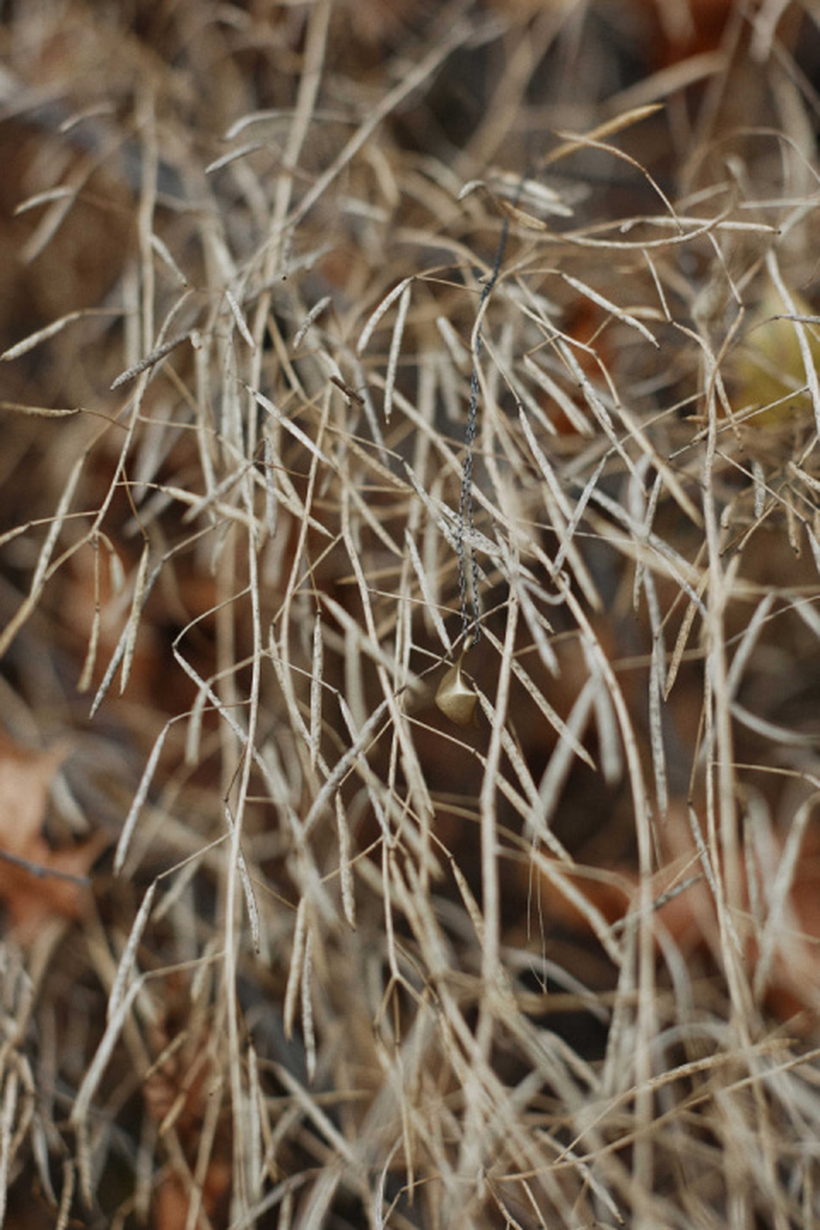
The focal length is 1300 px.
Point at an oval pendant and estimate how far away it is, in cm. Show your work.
Position in the image: (458, 694)
Opposite edges: (460, 725), (462, 650)
Apparent size = sqrt((462 - 460)**2 + (725 - 650)**2) = 75 px
Actual size ~ 1.8 cm
Depth = focal length * actual size / apparent size = 1300 * 1.8 / 75 = 31.2 cm
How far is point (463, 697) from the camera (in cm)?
31.1
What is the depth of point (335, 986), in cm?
40.4
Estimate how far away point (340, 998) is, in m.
0.403
